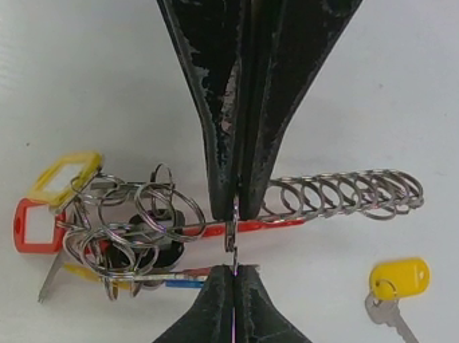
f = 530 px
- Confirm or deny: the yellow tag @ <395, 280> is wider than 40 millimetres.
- no
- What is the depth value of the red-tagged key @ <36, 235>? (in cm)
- 20.2 centimetres
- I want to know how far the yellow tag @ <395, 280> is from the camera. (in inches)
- 12.2 inches
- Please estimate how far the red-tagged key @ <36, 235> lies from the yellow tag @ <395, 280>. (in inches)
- 8.0 inches
